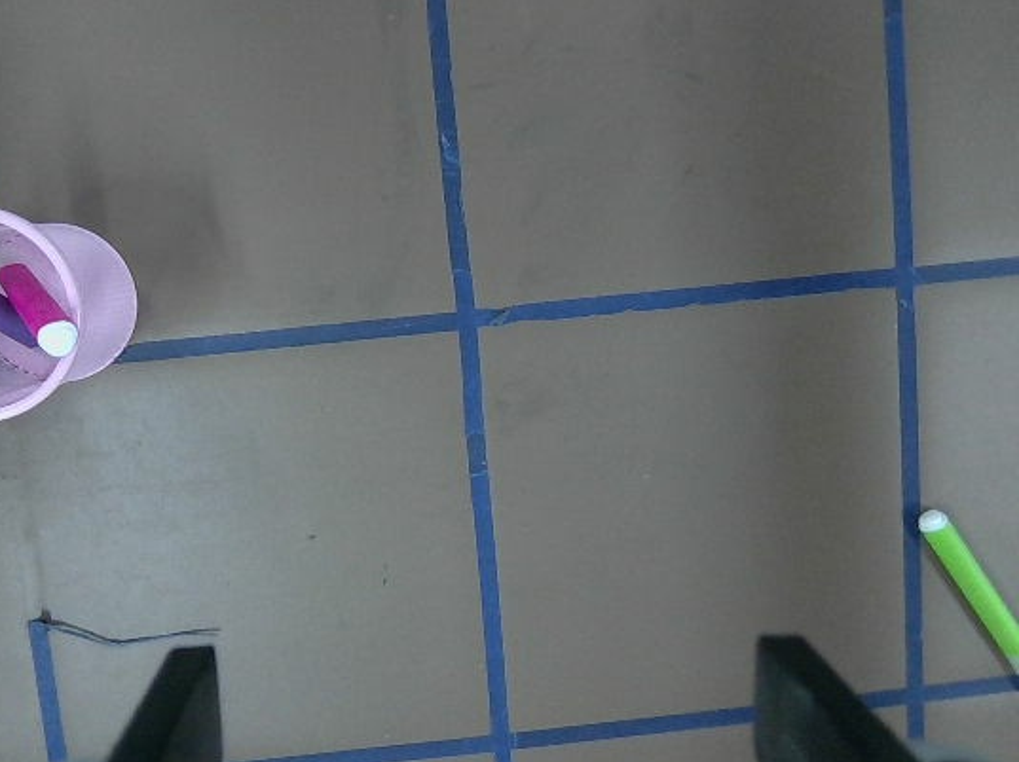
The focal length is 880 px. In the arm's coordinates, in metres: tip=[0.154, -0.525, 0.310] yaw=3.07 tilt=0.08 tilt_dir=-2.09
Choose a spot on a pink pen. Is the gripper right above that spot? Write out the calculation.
Pink pen: at (55, 332)
Going straight down, the gripper lands at: (421, 425)
Error right in the image ≈ -0.150 m
Error up in the image ≈ 0.056 m
Image right, in the arm's axes = (cos(yaw), sin(yaw)) = (cos(3.07), sin(3.07)) = (-0.997, 0.072)
Image up, in the arm's axes = (-sin(yaw), cos(yaw)) = (-0.072, -0.997)
Move = error right × image right + error up × image up = -0.150 × (-0.997, 0.072) + 0.056 × (-0.072, -0.997) = (0.146, -0.067) m
Target = tip + move = (0.154, -0.525) + (0.146, -0.067) = (0.300, -0.592) m
Length of the move = √(0.146² + (-0.067)²) = 0.161 m
Lined up (within 0.02 m)? 0.161 ≥ 0.02, so no
